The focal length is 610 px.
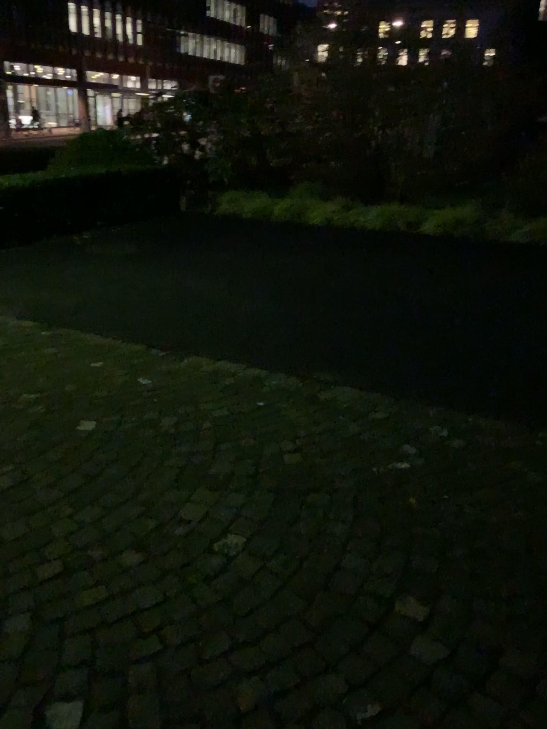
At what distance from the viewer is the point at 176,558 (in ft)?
6.65

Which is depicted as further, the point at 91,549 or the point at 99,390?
the point at 99,390

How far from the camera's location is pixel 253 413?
10.1ft

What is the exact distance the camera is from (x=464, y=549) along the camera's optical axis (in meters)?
2.11

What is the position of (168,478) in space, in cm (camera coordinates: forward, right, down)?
(248, -43, 50)

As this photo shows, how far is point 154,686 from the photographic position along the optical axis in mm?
1562

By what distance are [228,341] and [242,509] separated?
75.7 inches

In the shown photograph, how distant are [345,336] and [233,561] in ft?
8.15

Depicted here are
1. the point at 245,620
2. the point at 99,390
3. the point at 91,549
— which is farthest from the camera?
the point at 99,390

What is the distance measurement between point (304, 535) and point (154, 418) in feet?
3.68

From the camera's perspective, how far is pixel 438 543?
2139 millimetres

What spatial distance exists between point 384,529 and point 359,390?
1287 millimetres

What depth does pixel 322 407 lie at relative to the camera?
317 cm

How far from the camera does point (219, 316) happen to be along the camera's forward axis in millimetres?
4613

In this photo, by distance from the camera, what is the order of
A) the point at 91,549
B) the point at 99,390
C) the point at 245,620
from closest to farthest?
the point at 245,620 → the point at 91,549 → the point at 99,390

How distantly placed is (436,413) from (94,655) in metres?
2.09

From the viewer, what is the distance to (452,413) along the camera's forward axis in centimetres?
317

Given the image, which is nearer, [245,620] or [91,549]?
[245,620]

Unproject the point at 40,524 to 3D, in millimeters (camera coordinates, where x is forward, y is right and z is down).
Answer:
(2178, -833, 600)

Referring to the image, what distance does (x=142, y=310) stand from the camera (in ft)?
15.3

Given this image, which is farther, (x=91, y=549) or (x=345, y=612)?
(x=91, y=549)

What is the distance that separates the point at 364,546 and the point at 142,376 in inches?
71.1

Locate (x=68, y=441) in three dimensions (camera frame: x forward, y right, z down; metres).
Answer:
(2.73, -0.92, 0.38)
